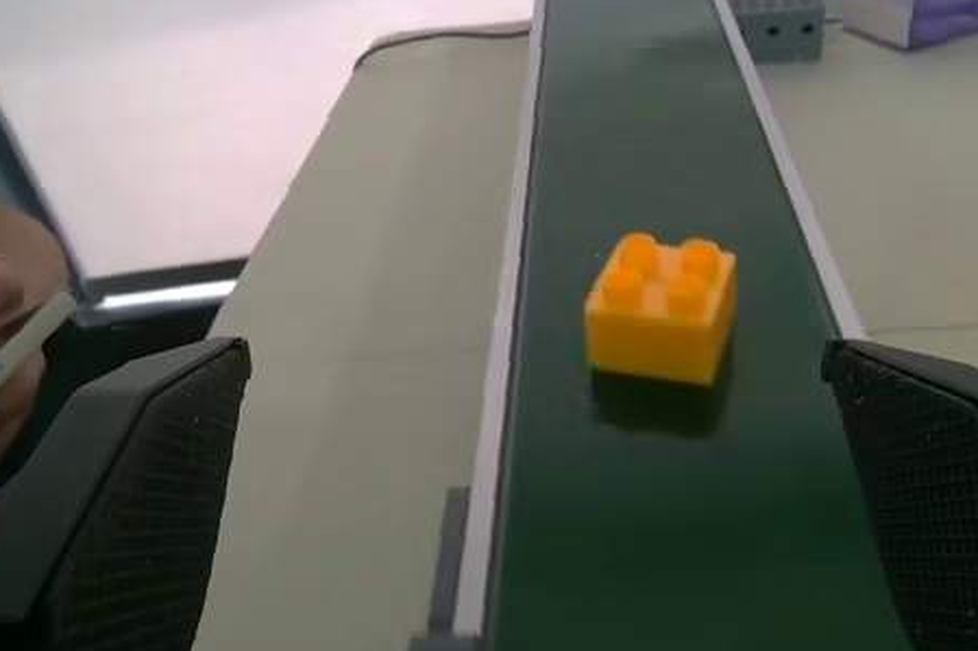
Question: Please work out how wide the block at [661, 303] is. A rough figure will do. Say it as you would aloud.
Answer: Four centimetres

Question: what is distance of the block at [661, 303] to the camera
A rough figure will do. Say it as you would aloud.
Answer: Twenty-one centimetres

